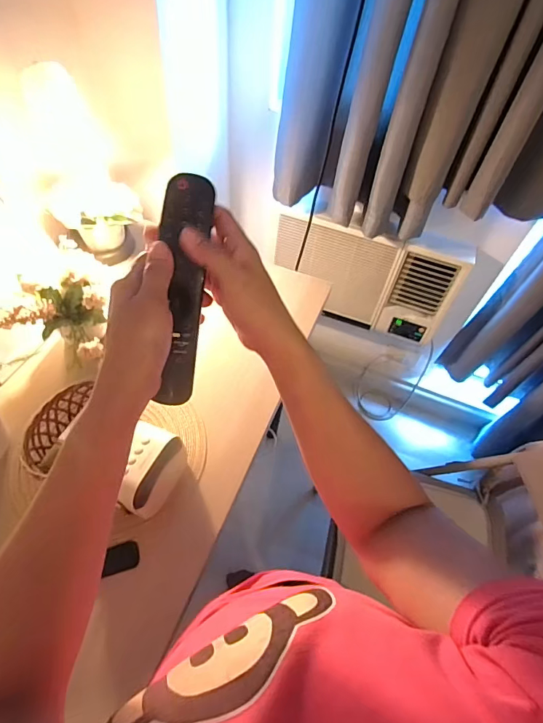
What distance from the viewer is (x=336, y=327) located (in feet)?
4.294

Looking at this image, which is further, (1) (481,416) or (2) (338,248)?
(1) (481,416)

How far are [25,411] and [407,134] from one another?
35.20 inches

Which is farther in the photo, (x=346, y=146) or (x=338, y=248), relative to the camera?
(x=338, y=248)

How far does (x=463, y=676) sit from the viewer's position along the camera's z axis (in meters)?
0.203

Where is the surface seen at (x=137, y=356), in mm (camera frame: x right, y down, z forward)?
(-94, -3, 287)

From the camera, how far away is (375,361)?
4.773 feet

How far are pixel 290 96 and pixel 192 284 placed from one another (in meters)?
0.724

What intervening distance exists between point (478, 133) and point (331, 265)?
17.84 inches

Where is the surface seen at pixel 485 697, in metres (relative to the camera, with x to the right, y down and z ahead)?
(0.100, 0.157, 0.191)

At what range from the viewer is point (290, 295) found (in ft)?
3.017

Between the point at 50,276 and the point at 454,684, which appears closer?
the point at 454,684

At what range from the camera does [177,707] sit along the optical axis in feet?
0.782

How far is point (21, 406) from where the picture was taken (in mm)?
714

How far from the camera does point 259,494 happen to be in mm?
1165

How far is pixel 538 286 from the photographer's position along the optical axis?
1.046m

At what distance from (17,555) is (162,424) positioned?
0.411 m

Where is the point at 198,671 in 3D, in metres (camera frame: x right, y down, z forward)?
(-0.047, 0.198, 0.261)

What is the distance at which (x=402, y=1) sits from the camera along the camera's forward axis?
682mm

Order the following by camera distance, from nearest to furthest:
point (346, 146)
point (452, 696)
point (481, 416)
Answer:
point (452, 696), point (346, 146), point (481, 416)

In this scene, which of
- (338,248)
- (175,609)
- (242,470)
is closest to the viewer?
(175,609)

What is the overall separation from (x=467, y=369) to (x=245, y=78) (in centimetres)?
105.6

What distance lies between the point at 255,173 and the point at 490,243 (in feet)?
2.112
